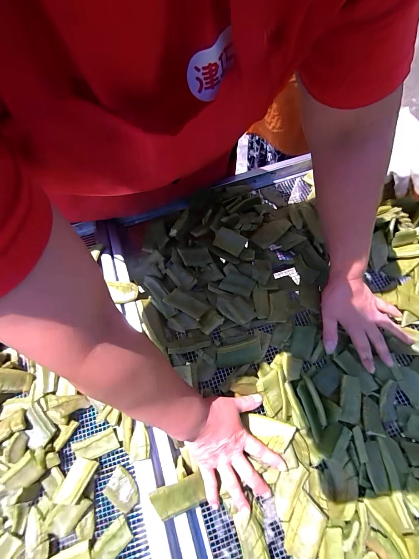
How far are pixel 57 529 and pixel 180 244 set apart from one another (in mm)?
431

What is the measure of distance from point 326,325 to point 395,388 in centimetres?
13.7

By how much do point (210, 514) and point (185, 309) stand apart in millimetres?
275

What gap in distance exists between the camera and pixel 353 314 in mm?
393

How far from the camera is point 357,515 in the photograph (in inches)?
13.30

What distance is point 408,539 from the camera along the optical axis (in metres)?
0.32

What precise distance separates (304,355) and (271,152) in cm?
60.8

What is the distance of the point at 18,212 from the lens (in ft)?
0.51

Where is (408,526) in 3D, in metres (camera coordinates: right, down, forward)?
(0.237, 0.293, 0.327)

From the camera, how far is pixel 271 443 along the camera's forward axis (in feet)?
1.24

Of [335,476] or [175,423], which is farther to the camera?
[335,476]

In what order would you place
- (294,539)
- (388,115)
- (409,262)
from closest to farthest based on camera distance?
1. (388,115)
2. (294,539)
3. (409,262)

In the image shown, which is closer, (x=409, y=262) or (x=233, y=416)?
(x=233, y=416)

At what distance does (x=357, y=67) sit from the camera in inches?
8.39

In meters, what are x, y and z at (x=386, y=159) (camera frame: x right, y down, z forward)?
(0.189, -0.129, 0.295)

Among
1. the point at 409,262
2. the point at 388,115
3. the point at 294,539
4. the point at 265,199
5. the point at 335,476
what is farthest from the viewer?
the point at 265,199

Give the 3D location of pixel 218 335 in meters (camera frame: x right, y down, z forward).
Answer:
(0.015, 0.094, 0.462)

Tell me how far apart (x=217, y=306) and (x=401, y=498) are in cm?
34.0

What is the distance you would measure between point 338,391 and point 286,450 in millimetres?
112

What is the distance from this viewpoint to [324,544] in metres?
0.34

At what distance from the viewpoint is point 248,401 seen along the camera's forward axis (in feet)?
1.32

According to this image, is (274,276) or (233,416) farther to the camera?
(274,276)

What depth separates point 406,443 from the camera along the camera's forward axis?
376mm
